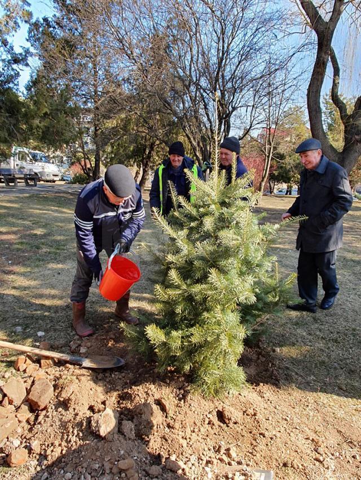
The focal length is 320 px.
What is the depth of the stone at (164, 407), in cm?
198.8
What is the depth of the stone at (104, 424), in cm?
183.8
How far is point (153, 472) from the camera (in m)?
1.658
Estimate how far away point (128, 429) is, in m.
1.839
